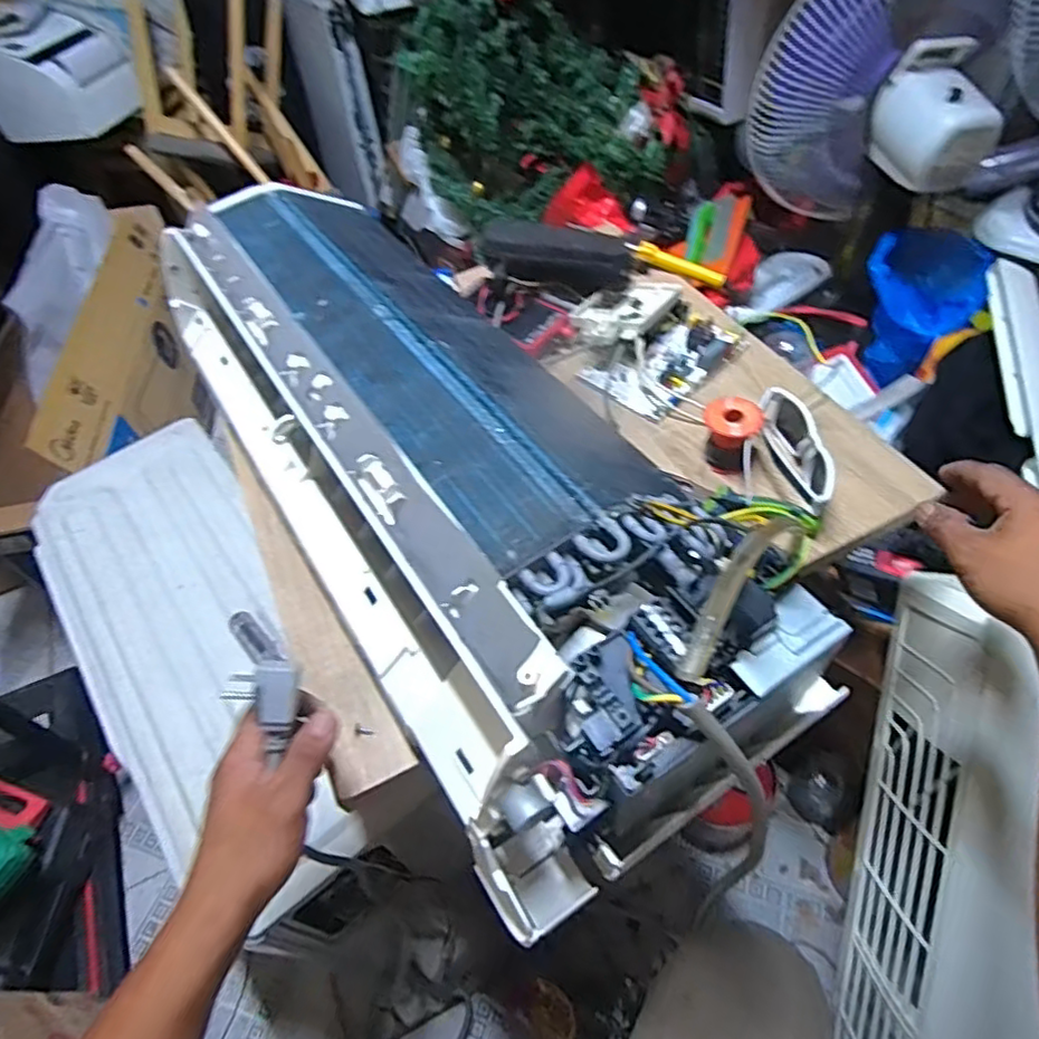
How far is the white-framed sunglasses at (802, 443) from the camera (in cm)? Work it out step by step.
Opposite edges: (769, 388), (825, 509)
Real size: about 12.7 cm
Size in the image = sqrt((825 - 769)^2 + (509 - 388)^2) = 133 px
Focal length: about 660 px
Distance = focal length * real size / size in the image = 660 * 12.7 / 133 = 63.0 cm
